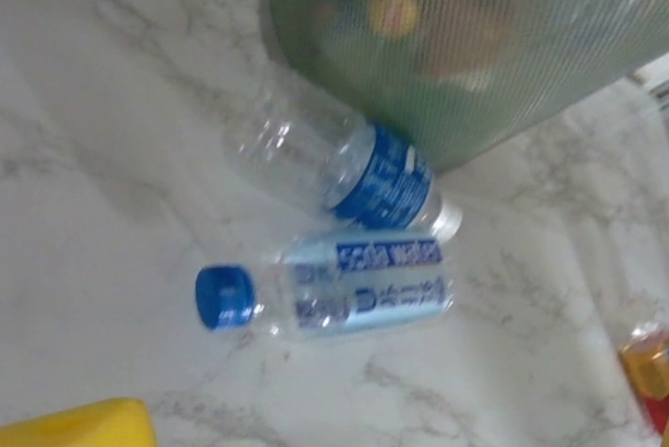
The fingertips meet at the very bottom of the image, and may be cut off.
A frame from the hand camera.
> Along the approach direction, how far must the gripper still advance to reach the blue-capped bottle at (326, 298)?
A) 2.0 inches
B) 3.6 inches
C) 12.7 inches
D) 6.8 inches
D
> Must the jaws be moved left so they line up with the blue-capped bottle at (326, 298)?
A) No
B) Yes
B
